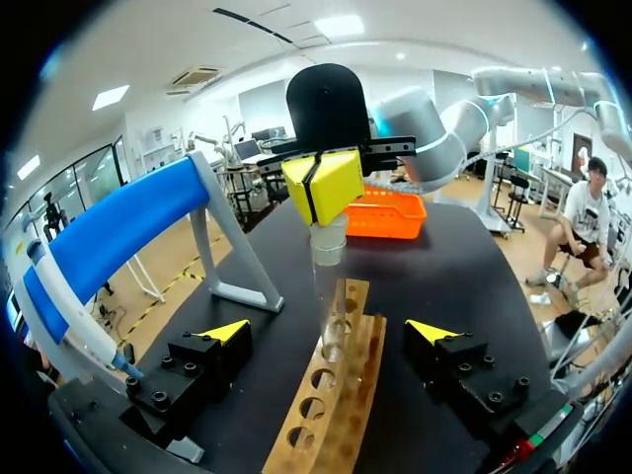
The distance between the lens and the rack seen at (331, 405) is fourteen centimetres.
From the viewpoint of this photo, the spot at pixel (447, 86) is three hundred twenty-six centimetres away.
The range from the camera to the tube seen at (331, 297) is thirteen centimetres.
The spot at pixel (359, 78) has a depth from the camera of three hundred seventy-one centimetres.
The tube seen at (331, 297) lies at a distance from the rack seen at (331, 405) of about ten centimetres.
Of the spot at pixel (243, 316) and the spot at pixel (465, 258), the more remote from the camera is the spot at pixel (465, 258).
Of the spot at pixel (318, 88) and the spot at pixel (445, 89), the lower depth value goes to the spot at pixel (318, 88).
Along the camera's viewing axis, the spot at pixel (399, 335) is twenty-seven centimetres out.
